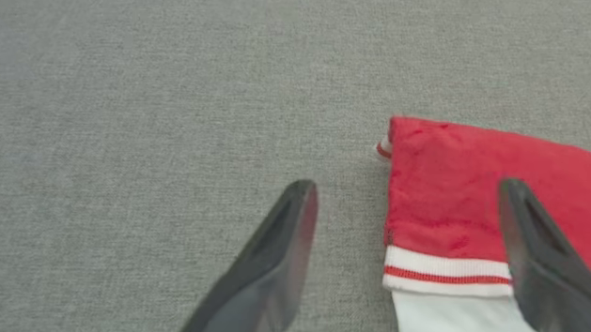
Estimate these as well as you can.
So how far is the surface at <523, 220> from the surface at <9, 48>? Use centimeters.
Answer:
They're about 30.4cm apart.
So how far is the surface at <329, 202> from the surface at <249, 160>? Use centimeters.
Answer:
They're about 4.4cm apart.
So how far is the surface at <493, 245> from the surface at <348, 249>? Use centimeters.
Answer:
They're about 6.1cm apart.
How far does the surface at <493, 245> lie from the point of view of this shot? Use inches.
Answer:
The camera is 6.7in from the surface at <493, 245>.
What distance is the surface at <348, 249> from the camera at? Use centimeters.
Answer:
The surface at <348, 249> sits about 19.5cm away.
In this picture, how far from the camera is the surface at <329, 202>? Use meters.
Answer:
0.209m from the camera.
